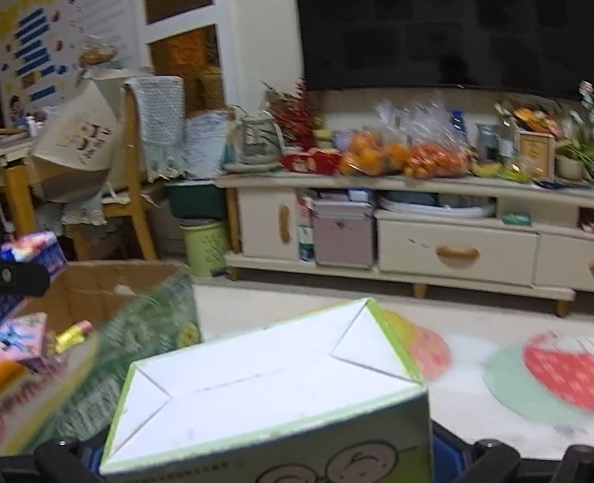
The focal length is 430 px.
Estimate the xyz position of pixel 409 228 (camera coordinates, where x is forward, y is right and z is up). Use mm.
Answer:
(1372, 367, 50)

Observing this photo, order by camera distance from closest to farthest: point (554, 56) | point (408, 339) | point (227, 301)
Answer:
point (408, 339) < point (227, 301) < point (554, 56)

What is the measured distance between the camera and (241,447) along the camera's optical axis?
76mm

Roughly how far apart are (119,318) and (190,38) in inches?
71.94

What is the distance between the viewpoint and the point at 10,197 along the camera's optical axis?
1438 millimetres

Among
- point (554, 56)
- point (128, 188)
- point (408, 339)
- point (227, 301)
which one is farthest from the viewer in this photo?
point (128, 188)

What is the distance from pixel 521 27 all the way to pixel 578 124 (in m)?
0.40

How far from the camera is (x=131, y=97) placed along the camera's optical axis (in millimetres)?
1449

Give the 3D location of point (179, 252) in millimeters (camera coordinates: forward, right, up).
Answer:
(2056, -575, -45)

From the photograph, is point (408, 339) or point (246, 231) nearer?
point (408, 339)

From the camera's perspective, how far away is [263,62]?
170.8 cm

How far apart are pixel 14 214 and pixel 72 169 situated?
1.018 ft

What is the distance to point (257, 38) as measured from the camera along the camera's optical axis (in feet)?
5.52

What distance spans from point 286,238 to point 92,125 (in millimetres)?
859

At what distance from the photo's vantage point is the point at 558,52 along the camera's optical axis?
122.5 centimetres

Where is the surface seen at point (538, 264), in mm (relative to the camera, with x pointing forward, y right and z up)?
(1240, 788, -45)

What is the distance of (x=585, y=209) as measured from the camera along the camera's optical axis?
1228 millimetres

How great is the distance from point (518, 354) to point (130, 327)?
37.6 centimetres

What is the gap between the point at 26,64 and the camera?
7.342ft

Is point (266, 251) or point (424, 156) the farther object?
point (266, 251)

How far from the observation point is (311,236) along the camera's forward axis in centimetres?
153.6

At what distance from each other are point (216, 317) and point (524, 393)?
1.211 ft
